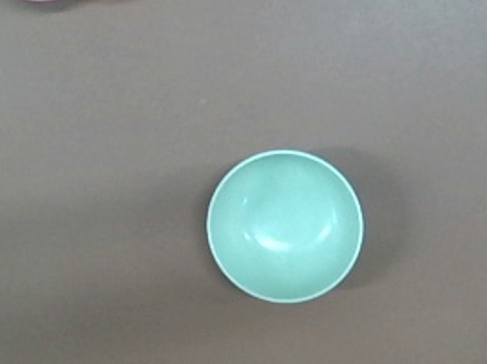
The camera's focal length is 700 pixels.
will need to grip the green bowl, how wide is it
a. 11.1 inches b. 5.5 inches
b
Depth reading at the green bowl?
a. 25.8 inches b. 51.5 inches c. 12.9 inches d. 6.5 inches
a
